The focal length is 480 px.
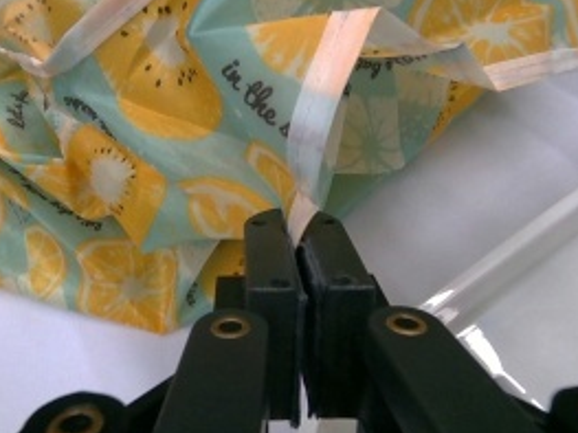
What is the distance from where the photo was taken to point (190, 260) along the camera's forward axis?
0.565 ft

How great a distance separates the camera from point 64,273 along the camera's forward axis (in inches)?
7.18

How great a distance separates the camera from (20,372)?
0.576ft

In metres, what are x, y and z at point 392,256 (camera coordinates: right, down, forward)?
(0.041, 0.016, 0.195)

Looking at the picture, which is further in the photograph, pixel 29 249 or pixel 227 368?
pixel 29 249

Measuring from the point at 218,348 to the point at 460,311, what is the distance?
0.392ft

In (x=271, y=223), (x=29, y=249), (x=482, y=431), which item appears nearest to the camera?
(x=482, y=431)

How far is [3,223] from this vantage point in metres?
0.19

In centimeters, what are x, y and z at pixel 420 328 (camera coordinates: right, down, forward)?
(2.0, 1.7, 7.4)

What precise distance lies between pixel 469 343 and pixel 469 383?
0.393ft

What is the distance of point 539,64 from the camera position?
0.17 m

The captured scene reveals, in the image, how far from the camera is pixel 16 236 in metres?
0.19

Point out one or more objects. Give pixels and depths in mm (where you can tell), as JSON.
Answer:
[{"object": "pale trim strip", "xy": [315, 117]}, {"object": "bag", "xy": [115, 159], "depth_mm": 155}]

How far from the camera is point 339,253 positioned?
90mm

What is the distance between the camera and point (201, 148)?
0.14 meters

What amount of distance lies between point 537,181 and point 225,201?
0.459ft

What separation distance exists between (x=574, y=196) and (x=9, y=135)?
20.2 cm

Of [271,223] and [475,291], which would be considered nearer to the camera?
[271,223]
